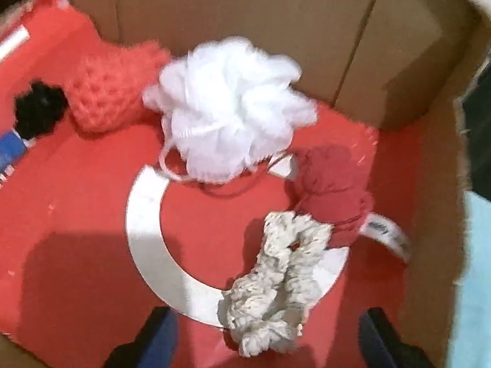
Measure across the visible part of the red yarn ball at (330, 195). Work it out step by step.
Actual size ≈ 4.6 cm
Edge pixels: (294, 197), (371, 194)
Apparent size = √((371 - 294)² + (197 - 194)²) = 77 px
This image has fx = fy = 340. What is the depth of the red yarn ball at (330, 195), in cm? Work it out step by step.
Depth = focal length × actual size / apparent size = 340 × 4.6 / 77 = 20.3 cm
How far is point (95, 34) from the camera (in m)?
0.263
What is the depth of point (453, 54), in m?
0.185
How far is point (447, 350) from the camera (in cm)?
10.9
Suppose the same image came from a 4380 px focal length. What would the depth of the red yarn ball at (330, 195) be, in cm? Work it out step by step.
Depth = focal length × actual size / apparent size = 4380 × 4.6 / 77 = 261.7 cm
